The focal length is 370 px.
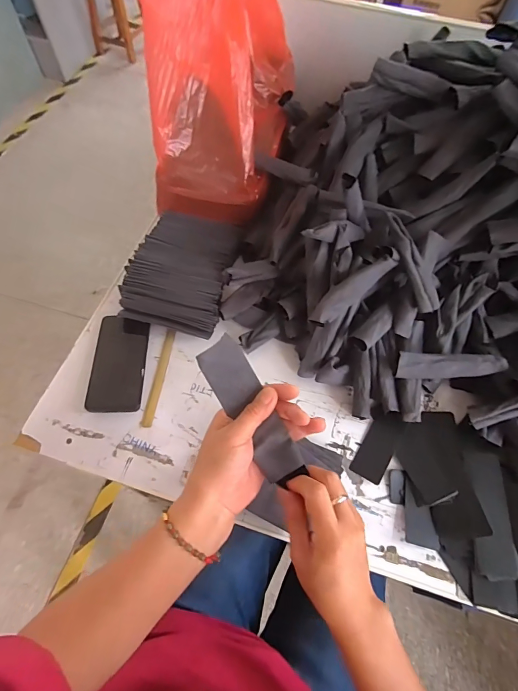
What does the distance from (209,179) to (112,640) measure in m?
0.620

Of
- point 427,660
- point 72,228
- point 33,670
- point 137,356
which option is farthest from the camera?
point 72,228

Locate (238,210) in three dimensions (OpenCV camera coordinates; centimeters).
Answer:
(-3.8, -24.5, 67.3)

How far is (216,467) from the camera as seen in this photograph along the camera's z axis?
0.331 metres

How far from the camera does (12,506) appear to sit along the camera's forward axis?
3.875 ft

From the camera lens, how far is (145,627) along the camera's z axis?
12.49 inches

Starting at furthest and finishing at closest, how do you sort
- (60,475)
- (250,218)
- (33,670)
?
1. (60,475)
2. (250,218)
3. (33,670)

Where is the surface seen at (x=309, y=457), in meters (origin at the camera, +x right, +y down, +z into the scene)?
(0.068, 0.152, 0.502)

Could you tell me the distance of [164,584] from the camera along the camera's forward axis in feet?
1.045

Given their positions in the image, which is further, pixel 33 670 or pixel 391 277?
pixel 391 277

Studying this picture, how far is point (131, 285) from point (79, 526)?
962 millimetres

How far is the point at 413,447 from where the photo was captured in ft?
1.779

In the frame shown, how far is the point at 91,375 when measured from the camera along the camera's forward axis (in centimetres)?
56.9

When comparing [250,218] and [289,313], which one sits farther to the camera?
[250,218]

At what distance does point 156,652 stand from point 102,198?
77.79 inches

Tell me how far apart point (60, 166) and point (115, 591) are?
2182mm

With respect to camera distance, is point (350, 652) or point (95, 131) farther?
point (95, 131)

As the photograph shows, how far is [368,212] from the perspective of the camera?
0.583m

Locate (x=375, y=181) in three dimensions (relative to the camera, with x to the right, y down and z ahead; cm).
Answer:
(18.8, -26.3, 59.7)

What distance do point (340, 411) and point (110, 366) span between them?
0.361 metres

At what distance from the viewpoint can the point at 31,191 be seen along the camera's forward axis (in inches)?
71.37

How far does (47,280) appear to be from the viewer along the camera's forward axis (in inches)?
64.28

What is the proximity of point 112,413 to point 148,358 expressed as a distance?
0.326 feet
